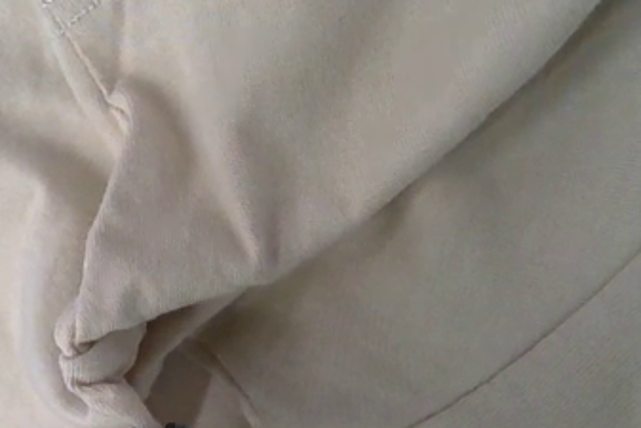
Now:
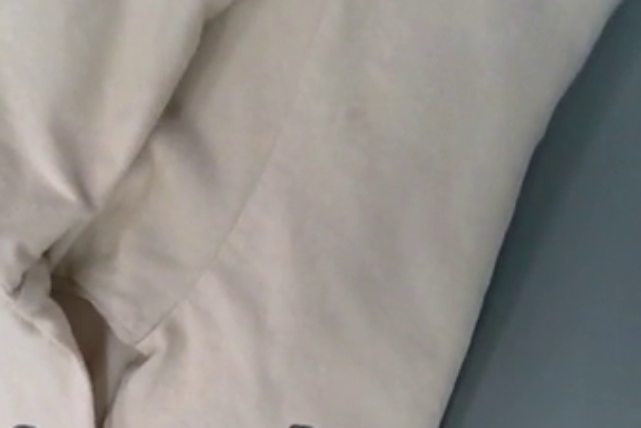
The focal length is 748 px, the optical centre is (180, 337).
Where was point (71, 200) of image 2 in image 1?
[248, 250]
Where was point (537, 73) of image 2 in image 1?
out of view
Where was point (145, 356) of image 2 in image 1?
out of view
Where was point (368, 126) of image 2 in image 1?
out of view
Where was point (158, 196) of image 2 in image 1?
[397, 271]
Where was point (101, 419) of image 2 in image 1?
out of view
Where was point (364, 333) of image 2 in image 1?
out of view
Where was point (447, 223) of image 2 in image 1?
out of view
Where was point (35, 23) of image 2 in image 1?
out of view
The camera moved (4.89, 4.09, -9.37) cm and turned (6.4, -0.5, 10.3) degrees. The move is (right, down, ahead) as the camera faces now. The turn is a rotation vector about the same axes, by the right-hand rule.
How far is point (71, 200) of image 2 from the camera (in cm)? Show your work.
In image 1: (248, 250)
Lens distortion: small
With the camera's turn undone = (248, 250) rotated by (-6.4, 0.5, -10.3) degrees = (245, 322)
Shift in x = 245 - 71 = 174 px
Pixels from centre = 245 - 180 = 65 px
Depth = (focal length × move right - pixels from centre × move ahead) / shift = (748 × 4.89 - 65 × (-9.37)) / 174 = (3657.72 - (-609.05)) / 174 = 4266.77 / 174 = 24.5 cm
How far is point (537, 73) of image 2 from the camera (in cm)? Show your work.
In image 1: out of view, so can't triangulate
Depth ≈ 17.9 cm
